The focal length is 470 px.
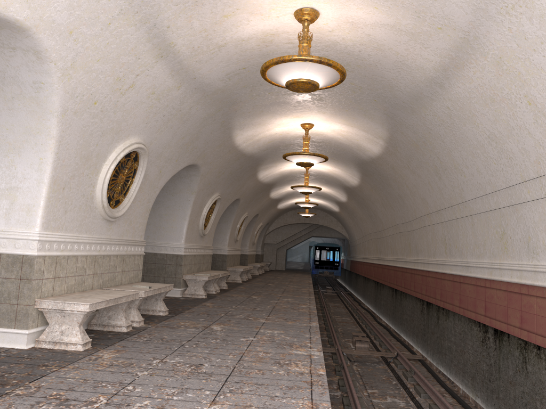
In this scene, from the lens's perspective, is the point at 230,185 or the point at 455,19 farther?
the point at 230,185

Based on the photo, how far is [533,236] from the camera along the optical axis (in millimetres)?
5632

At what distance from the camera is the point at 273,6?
542 cm

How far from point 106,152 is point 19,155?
1.19 meters

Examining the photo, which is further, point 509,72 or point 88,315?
point 88,315

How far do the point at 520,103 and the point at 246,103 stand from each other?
4660 millimetres

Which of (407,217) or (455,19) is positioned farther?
(407,217)

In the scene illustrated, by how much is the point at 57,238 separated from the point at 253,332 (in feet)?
9.73

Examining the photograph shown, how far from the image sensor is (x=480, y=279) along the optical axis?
735 centimetres

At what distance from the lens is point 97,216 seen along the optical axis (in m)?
6.42

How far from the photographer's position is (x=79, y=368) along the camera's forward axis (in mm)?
4308

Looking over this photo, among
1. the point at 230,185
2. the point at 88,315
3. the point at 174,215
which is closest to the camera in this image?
the point at 88,315

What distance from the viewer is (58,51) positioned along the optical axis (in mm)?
4305

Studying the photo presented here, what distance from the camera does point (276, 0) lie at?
530 cm

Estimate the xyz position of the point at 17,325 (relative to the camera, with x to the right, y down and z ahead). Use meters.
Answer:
(-2.69, 1.27, 4.98)

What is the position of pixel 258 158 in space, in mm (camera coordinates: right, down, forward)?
(-381, -1244, 12754)

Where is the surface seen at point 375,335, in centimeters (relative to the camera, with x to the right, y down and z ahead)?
(281, 361, 1299)

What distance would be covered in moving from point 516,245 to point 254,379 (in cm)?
390

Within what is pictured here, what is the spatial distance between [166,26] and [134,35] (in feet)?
1.29

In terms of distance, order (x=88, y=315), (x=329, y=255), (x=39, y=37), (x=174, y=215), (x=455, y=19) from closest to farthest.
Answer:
(x=39, y=37) → (x=455, y=19) → (x=88, y=315) → (x=174, y=215) → (x=329, y=255)

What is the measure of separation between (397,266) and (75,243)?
10.4 metres

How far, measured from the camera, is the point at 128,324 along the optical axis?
6295 mm

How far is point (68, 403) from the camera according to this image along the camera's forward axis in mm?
3384
